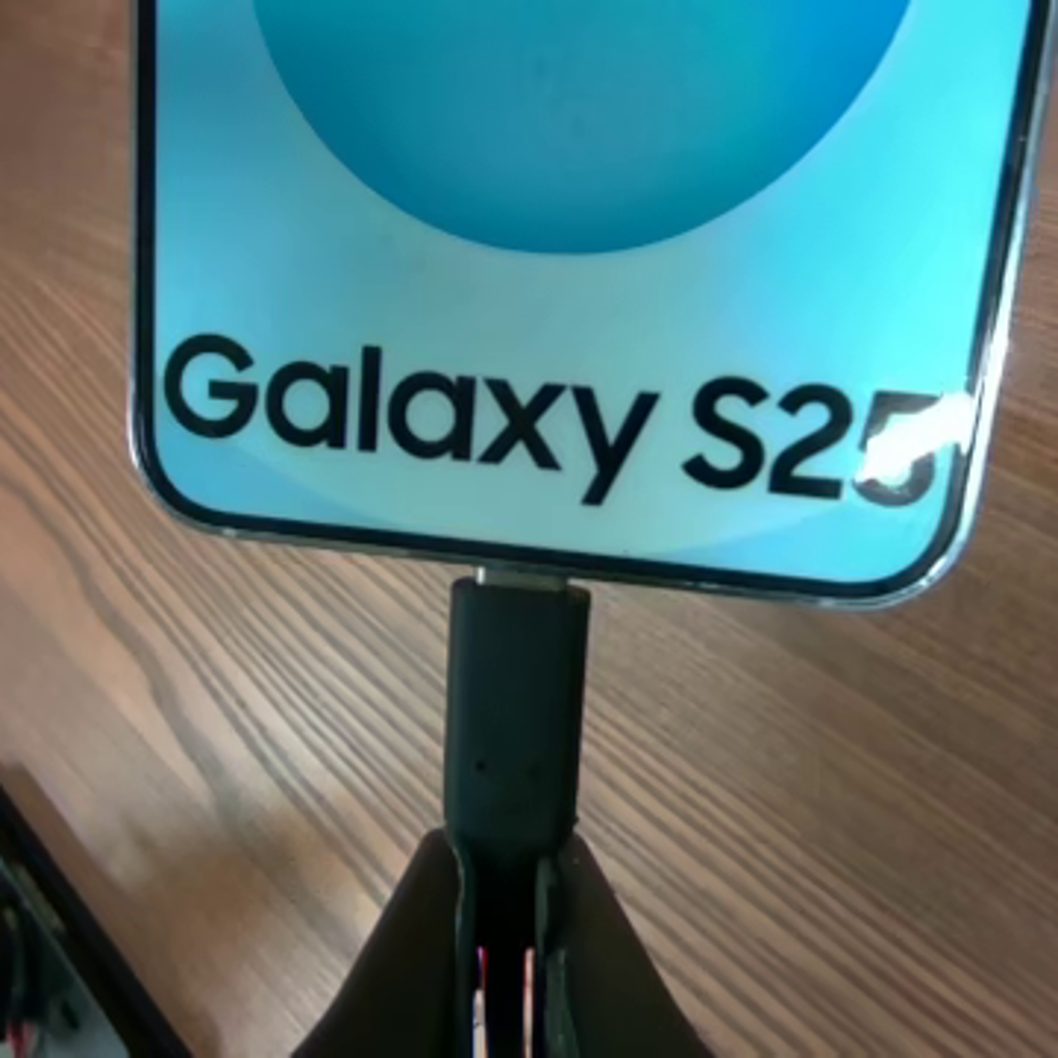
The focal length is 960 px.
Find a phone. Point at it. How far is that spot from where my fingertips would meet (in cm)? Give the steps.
Where the fingertips would meet: at (505, 876), depth ≈ 9.5 cm
Phone: at (580, 248), depth ≈ 7.4 cm
Forward = object depth − fingertip depth = 7.4 − 9.5 = -2.1 cm
Right of the fingertips ≈ 0.6 cm
Down from the fingertips ≈ -5.6 cm
Straight-line distance = √(forward² + right² + down²) = √((-2.1)² + 0.6² + (-5.6)²) = 6.0 cm
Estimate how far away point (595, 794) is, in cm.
31.4
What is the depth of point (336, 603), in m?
0.386
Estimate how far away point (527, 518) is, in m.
0.078
